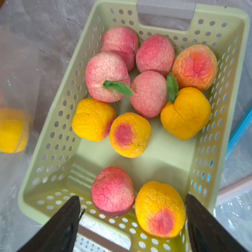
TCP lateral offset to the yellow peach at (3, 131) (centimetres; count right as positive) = -19.1
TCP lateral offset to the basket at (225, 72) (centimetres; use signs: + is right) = +12.2
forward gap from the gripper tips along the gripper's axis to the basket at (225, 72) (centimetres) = 13.5
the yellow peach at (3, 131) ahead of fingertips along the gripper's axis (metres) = 0.116
